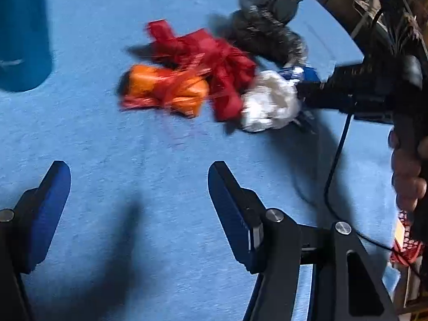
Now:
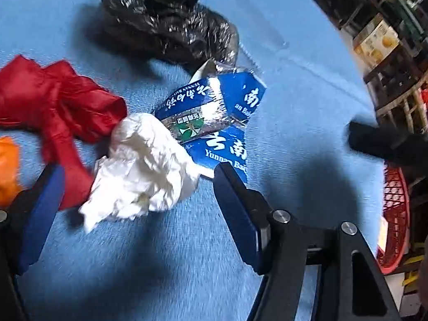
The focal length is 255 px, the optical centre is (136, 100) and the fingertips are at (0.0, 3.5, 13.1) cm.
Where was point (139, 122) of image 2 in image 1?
[271, 73]
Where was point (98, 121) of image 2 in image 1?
[243, 73]
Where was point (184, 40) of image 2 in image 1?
[284, 42]
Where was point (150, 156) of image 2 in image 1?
[279, 88]
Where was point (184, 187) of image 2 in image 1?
[293, 106]
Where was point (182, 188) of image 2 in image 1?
[292, 107]
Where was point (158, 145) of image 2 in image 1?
[284, 82]
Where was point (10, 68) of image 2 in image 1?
[199, 33]
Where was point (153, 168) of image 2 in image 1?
[280, 95]
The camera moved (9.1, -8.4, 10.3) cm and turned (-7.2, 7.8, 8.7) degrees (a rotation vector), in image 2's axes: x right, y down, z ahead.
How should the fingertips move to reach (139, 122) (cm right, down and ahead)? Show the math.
Match in image 1: (271, 73)
Lens distortion: large, but it mostly cancels out here
With the camera's turn undone = (271, 73) rotated by (7.2, -7.8, -8.7) degrees = (224, 26)
Parallax in y = 26 − 122 = -96 px
Pixels from centre = 26 − 100 = -74 px
Depth = (focal length × move down − pixels from centre × move ahead) / parallax = (255 × (-8.4) − (-74) × 10.3) / (-96) = (-2142 − (-762.2)) / (-96) = -1379.8 / (-96) = 14.4 cm
Right of the camera = (x − centre x) × depth / focal length = (139 − 136) × 14.4 / 255 = 0.2 cm
Down from the camera = (y − centre y) × depth / focal length = (122 − 100) × 14.4 / 255 = 1.2 cm
Offset = (right, down, depth) − fingertips = (0.2, 1.2, 14.4) − (0.0, 3.5, 13.1) = (0.2, -2.3, 1.3) cm
Would the fingertips close on that exact spot? no
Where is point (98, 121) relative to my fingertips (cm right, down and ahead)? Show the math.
Match in image 1: (243, 73)
Lens distortion: too large to triangulate
Estimated depth ≈ 14.2 cm
Right of the camera = (x − centre x) × depth / focal length = (98 − 136) × 14.2 / 255 = -2.1 cm
Down from the camera = (y − centre y) × depth / focal length = (121 − 100) × 14.2 / 255 = 1.2 cm
Offset = (right, down, depth) − fingertips = (-2.1, 1.2, 14.2) − (0.0, 3.5, 13.1) = (-2.1, -2.3, 1.1) cm
Would the fingertips close on that exact spot? no
